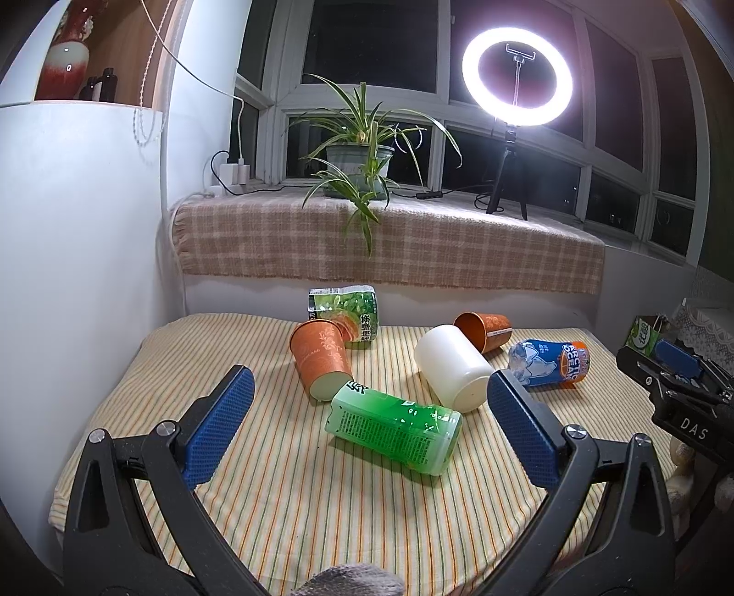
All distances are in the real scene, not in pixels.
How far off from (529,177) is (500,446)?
132.0cm

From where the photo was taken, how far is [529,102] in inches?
17.19

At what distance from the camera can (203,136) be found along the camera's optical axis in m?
0.490

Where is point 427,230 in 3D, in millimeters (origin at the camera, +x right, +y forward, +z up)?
(97, 455, 100)

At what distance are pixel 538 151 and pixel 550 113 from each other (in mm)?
860

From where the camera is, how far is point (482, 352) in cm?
37.4

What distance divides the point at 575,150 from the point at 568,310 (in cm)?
111.8

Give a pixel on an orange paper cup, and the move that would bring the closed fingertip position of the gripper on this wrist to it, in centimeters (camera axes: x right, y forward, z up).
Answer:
(321,356), offset (-5.0, 16.9, -3.7)

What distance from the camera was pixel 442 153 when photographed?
1.077m

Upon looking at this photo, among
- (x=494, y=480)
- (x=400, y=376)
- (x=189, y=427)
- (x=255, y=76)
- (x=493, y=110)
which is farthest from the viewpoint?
(x=255, y=76)

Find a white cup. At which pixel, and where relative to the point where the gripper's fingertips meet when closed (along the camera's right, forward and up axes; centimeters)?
(454,366), offset (9.3, 15.7, -4.6)

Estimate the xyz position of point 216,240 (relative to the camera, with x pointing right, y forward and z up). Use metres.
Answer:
(-0.269, 0.446, 0.088)

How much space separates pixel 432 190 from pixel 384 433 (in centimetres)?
109.7

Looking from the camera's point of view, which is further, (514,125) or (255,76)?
(255,76)

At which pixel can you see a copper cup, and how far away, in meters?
(484,328), 0.369 meters

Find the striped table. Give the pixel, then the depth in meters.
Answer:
(285, 500), 0.185 meters

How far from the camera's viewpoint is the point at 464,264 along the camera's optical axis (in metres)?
0.481

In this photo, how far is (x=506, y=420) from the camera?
8.5 cm

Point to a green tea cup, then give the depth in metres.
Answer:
(347, 312), 0.381 metres

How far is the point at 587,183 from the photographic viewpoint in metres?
1.103

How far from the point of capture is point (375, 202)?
48.7 centimetres

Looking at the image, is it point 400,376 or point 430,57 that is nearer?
point 400,376

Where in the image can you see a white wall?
[69, 275]
